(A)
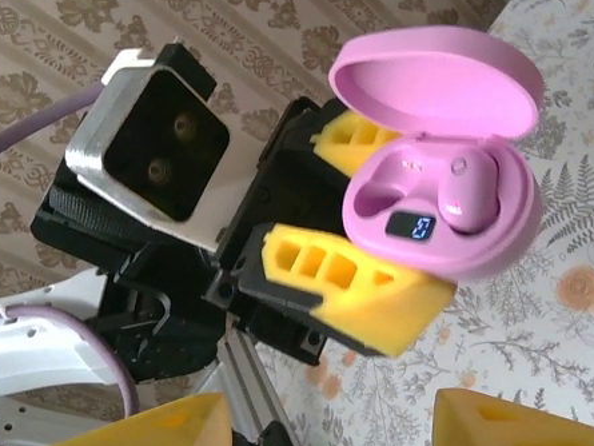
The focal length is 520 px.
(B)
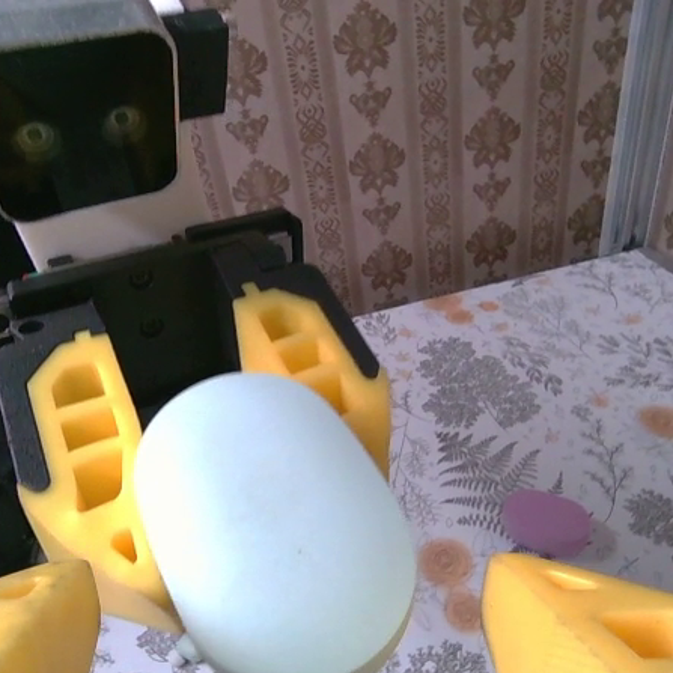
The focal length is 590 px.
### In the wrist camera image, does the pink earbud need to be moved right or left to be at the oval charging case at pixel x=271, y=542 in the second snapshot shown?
left

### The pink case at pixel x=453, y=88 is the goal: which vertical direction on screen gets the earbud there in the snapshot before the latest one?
up

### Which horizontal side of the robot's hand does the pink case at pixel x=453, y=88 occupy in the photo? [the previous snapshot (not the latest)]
right

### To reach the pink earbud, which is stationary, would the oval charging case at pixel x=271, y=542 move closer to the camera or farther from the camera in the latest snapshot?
farther

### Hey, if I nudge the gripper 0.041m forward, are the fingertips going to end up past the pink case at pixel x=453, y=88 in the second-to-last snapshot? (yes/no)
no

